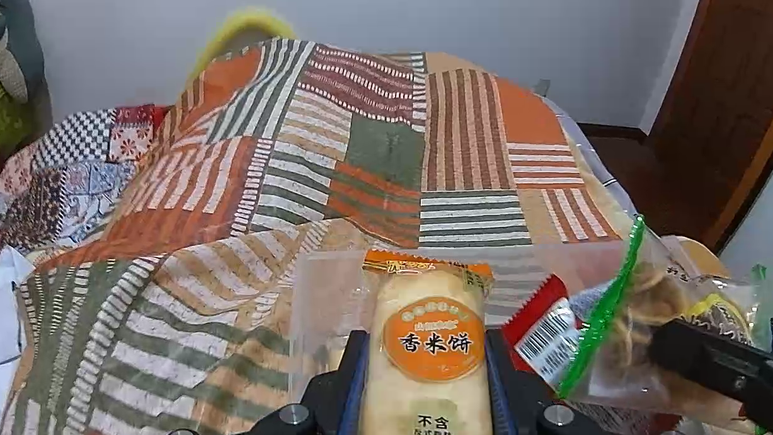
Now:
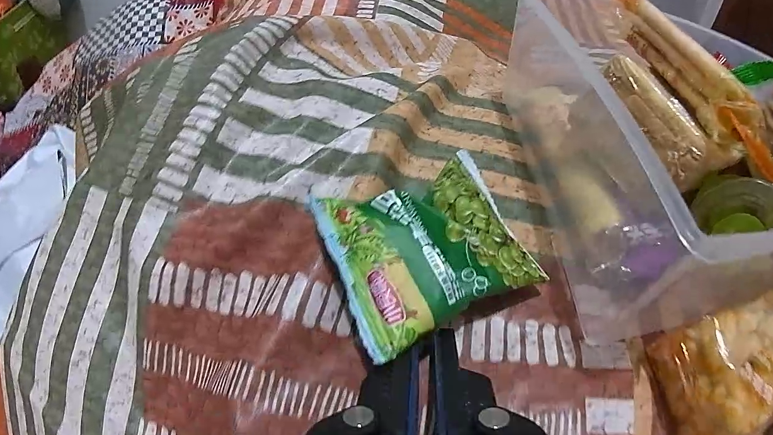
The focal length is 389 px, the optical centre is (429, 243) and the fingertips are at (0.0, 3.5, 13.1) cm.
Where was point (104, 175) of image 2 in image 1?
[36, 392]
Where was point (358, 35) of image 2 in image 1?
[212, 264]
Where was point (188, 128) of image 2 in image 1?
[80, 378]
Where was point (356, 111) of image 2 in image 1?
[193, 370]
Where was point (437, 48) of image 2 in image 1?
[301, 248]
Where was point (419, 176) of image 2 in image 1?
[232, 433]
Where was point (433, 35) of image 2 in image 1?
[298, 232]
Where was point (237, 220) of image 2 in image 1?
out of view
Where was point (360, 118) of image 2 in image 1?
[195, 376]
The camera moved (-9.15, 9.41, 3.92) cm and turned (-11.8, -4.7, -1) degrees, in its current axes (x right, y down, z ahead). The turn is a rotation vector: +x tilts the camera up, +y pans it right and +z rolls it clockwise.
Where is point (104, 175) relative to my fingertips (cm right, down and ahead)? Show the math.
Match in image 1: (36, 392)
Lens distortion: too large to triangulate
Depth by eye ≈ 13.7 cm
Right of the camera ≈ -15.8 cm
Down from the camera ≈ -3.3 cm
From the fingertips = (right, down, depth) - fingertips = (-15.8, -3.3, 13.7) - (0.0, 3.5, 13.1) = (-15.8, -6.8, 0.6) cm
Would the fingertips close on that exact spot? no
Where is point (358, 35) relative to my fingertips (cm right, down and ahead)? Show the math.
Match in image 1: (212, 264)
Lens distortion: too large to triangulate
Depth by eye ≈ 22.2 cm
Right of the camera ≈ -4.6 cm
Down from the camera ≈ -13.4 cm
From the fingertips = (right, down, depth) - fingertips = (-4.6, -13.4, 22.2) - (0.0, 3.5, 13.1) = (-4.6, -16.9, 9.1) cm
Would the fingertips close on that exact spot? no
